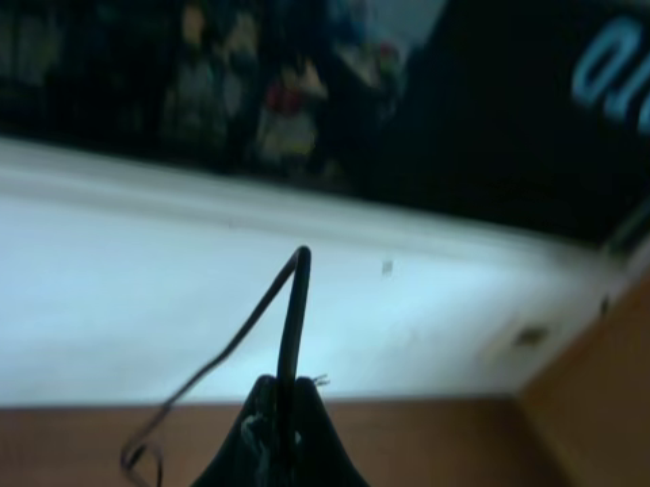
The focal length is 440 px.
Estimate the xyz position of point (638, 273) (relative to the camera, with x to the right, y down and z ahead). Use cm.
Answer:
(59.5, 5.8, 87.3)

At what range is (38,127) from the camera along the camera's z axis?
0.419m

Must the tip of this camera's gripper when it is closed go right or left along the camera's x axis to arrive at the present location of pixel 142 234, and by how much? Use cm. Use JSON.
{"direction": "left", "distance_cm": 19.1}

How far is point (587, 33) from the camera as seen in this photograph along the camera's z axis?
0.538m

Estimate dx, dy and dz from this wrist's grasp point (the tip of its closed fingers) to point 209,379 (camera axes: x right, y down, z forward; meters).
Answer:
(-0.174, 0.178, 0.579)

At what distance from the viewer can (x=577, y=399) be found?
945mm

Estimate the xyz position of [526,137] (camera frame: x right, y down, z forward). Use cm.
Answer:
(27.4, -14.6, 62.1)

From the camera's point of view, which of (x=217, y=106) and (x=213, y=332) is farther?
(x=213, y=332)

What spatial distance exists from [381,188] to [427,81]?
148mm

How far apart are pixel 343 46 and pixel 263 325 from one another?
1.243 ft

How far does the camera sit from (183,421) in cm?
66.9

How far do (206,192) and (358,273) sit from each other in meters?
0.242

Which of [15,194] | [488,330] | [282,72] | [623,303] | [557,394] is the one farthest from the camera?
[557,394]

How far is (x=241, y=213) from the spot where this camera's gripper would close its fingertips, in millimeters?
421

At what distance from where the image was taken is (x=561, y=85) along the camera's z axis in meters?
0.578

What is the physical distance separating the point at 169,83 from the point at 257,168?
14.0 cm

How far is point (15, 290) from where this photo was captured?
1.507 ft

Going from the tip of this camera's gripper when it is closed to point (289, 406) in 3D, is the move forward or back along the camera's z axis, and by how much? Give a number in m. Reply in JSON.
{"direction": "back", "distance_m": 0.018}

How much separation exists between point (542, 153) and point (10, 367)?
2.547 feet

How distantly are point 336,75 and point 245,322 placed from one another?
345 millimetres

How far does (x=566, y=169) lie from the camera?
686 mm

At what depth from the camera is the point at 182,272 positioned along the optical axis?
517 millimetres

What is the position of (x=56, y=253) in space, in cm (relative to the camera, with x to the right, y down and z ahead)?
(-28.6, 1.1, 44.7)

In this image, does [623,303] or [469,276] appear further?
[623,303]

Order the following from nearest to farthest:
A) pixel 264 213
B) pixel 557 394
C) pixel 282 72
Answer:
1. pixel 282 72
2. pixel 264 213
3. pixel 557 394

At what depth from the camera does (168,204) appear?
0.459 meters

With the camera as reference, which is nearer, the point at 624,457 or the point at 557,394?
the point at 624,457
